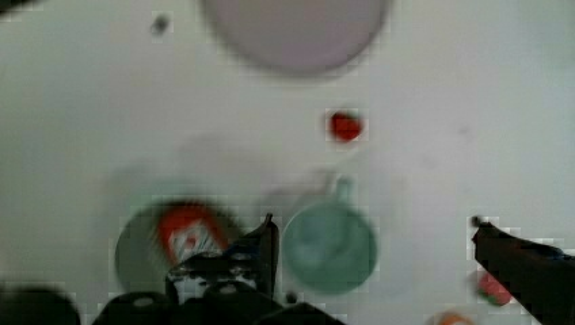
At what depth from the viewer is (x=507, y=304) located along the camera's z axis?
20.74 inches
